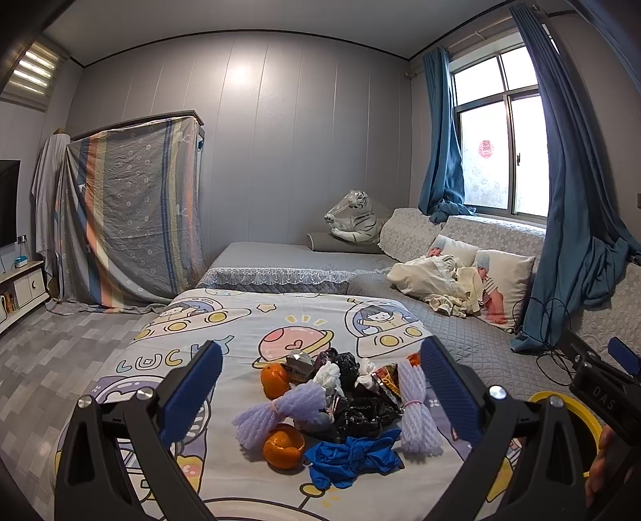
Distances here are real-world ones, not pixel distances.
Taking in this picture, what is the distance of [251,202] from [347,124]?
1.311 meters

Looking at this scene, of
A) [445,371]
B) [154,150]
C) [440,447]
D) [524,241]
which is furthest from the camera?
[154,150]

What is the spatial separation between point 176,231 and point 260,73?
185.0 centimetres

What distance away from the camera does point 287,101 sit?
207.6 cm

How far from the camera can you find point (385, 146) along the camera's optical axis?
2433mm

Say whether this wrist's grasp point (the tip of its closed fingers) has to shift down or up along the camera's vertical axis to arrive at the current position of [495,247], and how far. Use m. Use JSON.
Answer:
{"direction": "up", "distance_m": 0.183}

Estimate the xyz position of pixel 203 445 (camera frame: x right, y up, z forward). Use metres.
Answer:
(-0.151, -0.223, 0.233)

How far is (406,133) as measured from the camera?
7.998ft

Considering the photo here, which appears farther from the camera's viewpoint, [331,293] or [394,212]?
[394,212]

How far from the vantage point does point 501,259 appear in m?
1.001

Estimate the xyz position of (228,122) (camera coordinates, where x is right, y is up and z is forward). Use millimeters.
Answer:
(-926, 1501, 2007)

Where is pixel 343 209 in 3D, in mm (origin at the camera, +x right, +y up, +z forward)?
(212, 590, 2233)

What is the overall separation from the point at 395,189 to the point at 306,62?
179.7 cm

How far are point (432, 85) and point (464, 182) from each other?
102.7 cm

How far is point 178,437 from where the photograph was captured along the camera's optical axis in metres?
0.064

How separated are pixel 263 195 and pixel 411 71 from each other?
241.4cm

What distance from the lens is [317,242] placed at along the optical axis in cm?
227.7

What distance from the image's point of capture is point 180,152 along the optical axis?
5.080 feet

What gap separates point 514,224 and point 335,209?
1.552 m

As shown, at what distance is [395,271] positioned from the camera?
130.8cm

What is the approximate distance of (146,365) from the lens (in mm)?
354

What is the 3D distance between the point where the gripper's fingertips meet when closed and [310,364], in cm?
27.2

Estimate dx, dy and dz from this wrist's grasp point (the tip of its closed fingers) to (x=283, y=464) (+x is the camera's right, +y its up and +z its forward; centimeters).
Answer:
(-4.2, -18.3, 8.5)

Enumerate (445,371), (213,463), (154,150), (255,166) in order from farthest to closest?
(255,166), (154,150), (213,463), (445,371)

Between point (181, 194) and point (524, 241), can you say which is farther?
point (181, 194)

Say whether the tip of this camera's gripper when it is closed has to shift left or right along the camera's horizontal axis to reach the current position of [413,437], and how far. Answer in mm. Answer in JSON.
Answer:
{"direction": "right", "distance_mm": 114}

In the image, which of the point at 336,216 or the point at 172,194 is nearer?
the point at 172,194
